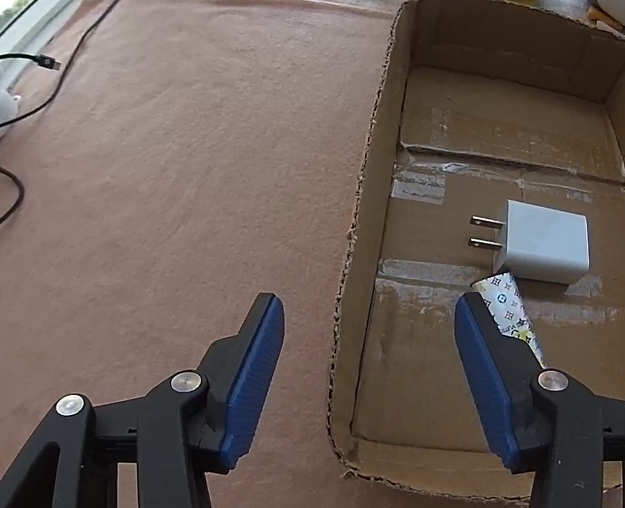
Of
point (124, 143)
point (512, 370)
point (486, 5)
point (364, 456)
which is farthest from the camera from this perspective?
point (124, 143)

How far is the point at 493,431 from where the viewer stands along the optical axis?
78 mm

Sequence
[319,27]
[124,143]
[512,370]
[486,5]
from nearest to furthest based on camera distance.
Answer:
[512,370] < [486,5] < [124,143] < [319,27]

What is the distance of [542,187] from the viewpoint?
212mm

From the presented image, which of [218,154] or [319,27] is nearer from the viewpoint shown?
[218,154]

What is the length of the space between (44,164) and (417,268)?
10.80 inches

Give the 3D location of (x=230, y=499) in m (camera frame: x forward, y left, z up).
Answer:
(0.168, 0.042, -0.117)

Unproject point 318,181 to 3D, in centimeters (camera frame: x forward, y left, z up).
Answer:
(23.3, -0.3, 4.2)

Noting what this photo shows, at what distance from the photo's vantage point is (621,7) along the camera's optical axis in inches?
10.19

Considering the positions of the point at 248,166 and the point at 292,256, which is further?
the point at 248,166

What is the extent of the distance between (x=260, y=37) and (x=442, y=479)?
12.44 inches

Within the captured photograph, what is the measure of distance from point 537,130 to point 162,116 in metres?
0.257

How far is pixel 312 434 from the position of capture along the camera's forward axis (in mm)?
179

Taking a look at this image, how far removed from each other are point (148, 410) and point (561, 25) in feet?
0.946

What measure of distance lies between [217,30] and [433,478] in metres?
0.344

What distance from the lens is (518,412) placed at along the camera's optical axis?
0.231ft

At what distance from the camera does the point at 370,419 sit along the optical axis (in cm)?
17.3

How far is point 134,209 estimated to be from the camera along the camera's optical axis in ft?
0.779

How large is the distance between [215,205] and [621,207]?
0.248m

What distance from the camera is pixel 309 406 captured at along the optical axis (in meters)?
0.184

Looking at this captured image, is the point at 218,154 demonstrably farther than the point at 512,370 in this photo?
Yes

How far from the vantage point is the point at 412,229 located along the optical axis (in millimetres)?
210

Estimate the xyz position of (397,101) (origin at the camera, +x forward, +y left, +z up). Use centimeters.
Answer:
(21.7, -4.7, 8.6)
